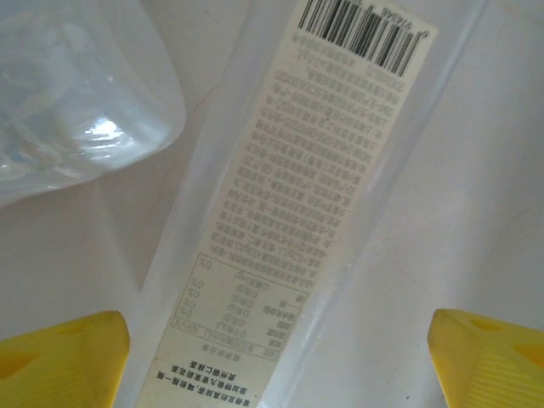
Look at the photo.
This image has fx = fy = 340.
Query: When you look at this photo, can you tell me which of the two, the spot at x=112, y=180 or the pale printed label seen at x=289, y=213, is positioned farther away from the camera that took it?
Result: The spot at x=112, y=180, by depth.
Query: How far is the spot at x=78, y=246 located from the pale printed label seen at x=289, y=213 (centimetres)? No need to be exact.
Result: About 10 cm apart.
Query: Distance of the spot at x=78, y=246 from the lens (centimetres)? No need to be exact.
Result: Estimated at 14 cm.
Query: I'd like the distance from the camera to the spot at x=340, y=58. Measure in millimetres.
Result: I'd say 76 mm.
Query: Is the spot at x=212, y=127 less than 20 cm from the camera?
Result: Yes.
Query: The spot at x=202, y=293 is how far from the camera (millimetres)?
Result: 86 mm.
